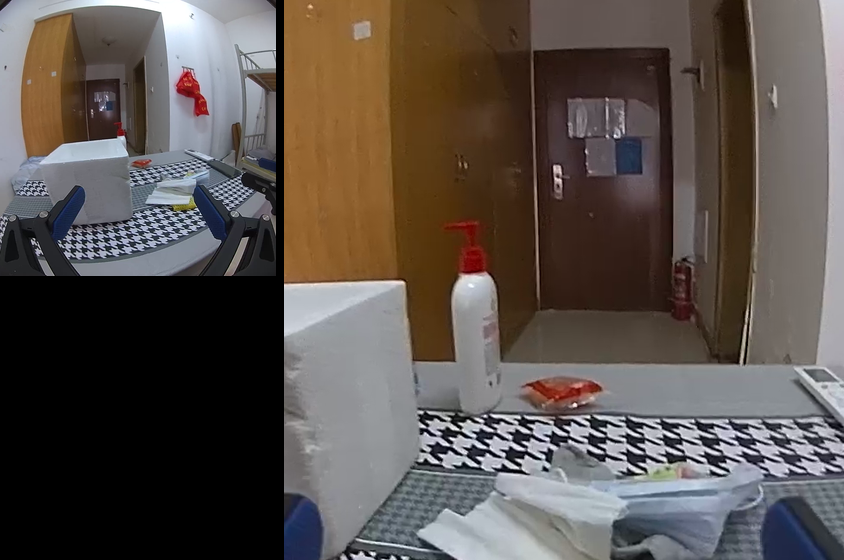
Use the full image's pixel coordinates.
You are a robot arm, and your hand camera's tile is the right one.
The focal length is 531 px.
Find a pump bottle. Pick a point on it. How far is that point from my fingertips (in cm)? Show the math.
Where the fingertips would meet: pixel (544, 492), depth ≈ 12.9 cm
Pump bottle: pixel (476, 336), depth ≈ 53.2 cm
Forward = object depth - fingertip depth = 53.2 - 12.9 = 40.3 cm
Right of the fingertips ≈ -6.5 cm
Down from the fingertips ≈ -4.6 cm
Distance = sqrt(forward^2 + right^2 + down^2) = sqrt(40.3^2 + (-6.5)^2 + (-4.6)^2) = 41.1 cm
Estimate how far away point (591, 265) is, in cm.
403.7
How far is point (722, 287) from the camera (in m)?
2.838
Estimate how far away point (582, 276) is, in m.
4.071
